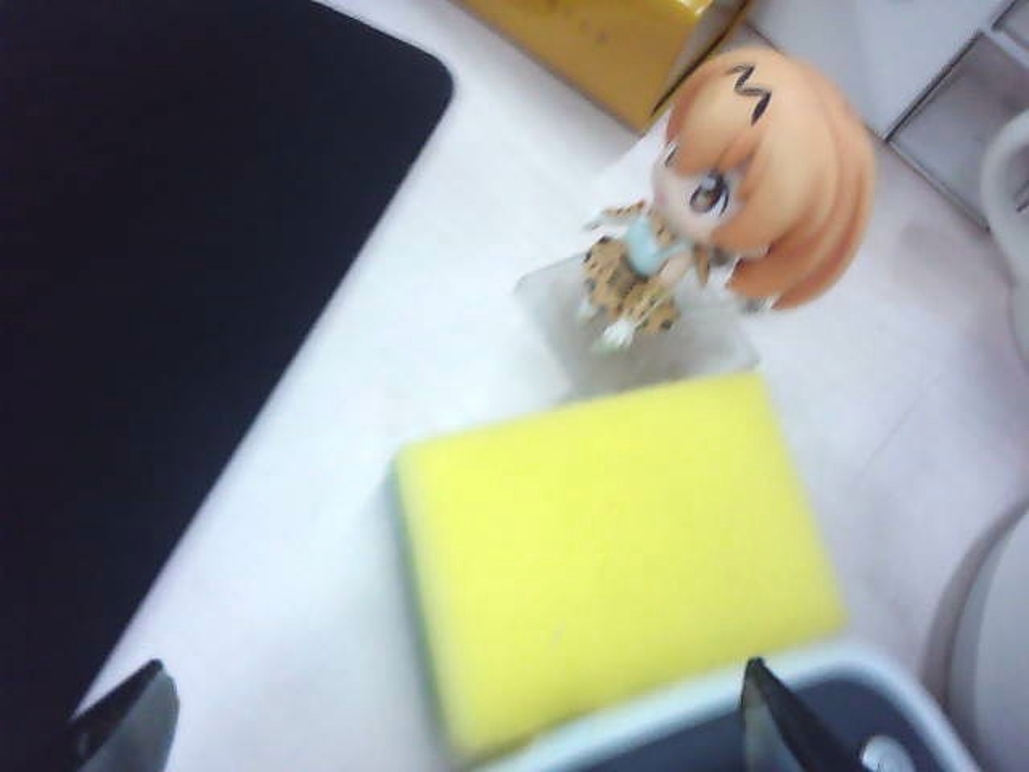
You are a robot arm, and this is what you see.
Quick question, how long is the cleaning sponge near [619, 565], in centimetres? 10.3
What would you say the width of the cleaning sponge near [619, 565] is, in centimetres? 6.8
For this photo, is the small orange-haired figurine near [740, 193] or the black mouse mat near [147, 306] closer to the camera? small orange-haired figurine
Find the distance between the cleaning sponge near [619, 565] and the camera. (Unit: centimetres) 17.3
